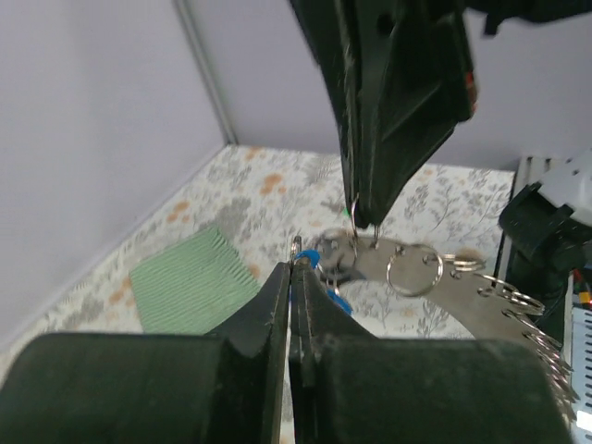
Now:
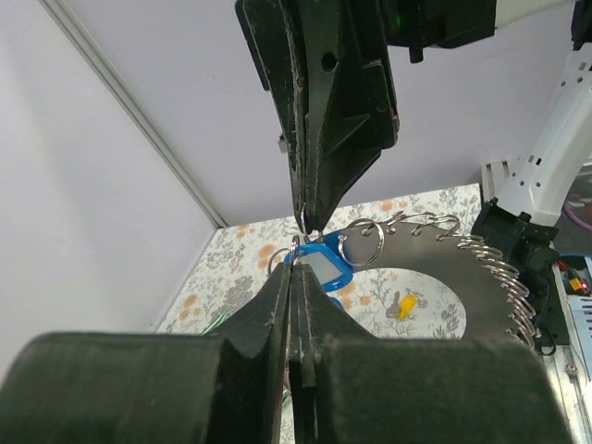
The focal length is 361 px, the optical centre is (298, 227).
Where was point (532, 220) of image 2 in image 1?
[573, 215]
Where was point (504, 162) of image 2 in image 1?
[547, 159]
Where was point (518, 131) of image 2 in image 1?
[576, 130]
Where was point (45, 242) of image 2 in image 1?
[44, 96]
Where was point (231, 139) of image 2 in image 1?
[270, 49]
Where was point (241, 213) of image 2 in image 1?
[256, 132]
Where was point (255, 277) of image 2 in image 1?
[254, 201]
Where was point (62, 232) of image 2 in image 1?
[64, 92]
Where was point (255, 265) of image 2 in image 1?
[257, 190]
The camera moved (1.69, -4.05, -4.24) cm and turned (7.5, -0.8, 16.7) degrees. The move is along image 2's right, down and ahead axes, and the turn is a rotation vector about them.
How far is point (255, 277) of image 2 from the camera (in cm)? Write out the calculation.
Match in image 1: (254, 201)
Lens distortion: small
With the camera's turn undone = (254, 201) rotated by (-7.5, 0.8, -16.7) degrees = (260, 261)
Shift in y = 261 - 277 = -16 px
Pixels from centre = 261 - 227 = 34 px
Depth = (focal length * move down - pixels from centre * move ahead) / shift = (361 * (-4.05) - 34 * (-4.24)) / (-16) = (-1462.05 - (-144.16)) / (-16) = -1317.89 / (-16) = 82.4 cm
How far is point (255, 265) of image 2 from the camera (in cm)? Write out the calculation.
Match in image 1: (257, 190)
Lens distortion: small
With the camera's turn undone = (257, 190) rotated by (-7.5, 0.8, -16.7) degrees = (260, 249)
Shift in y = 249 - 265 = -16 px
Pixels from centre = 249 - 227 = 22 px
Depth = (focal length * move down - pixels from centre * move ahead) / shift = (361 * (-4.05) - 22 * (-4.24)) / (-16) = (-1462.05 - (-93.28)) / (-16) = -1368.77 / (-16) = 85.5 cm
